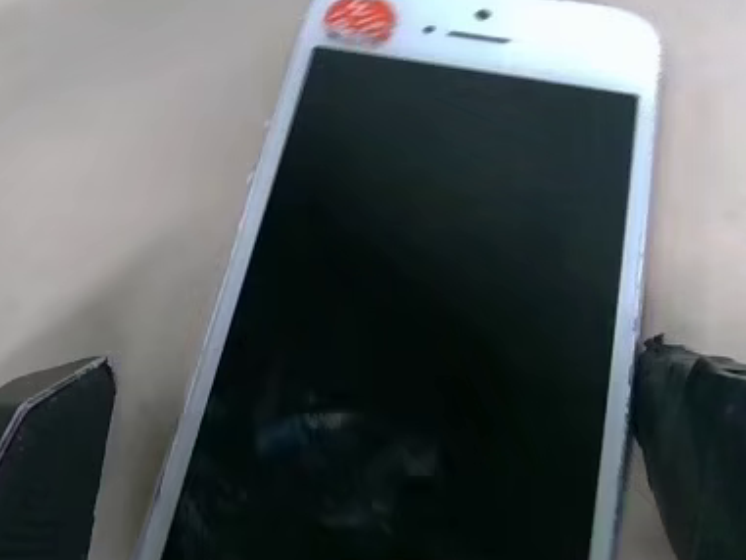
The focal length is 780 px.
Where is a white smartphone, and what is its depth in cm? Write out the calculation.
Position in the image: (376, 378)
Endpoints: (196, 372), (626, 419)
Size in the image = √((626 - 196)² + (419 - 372)²) = 433 px
Physical size ≈ 5.2 cm
Distance = focal length × physical size / size in the image = 780 × 5.2 / 433 = 9.4 cm
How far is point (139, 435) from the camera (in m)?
0.10
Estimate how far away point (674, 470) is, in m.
0.09
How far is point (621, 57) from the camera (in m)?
0.11
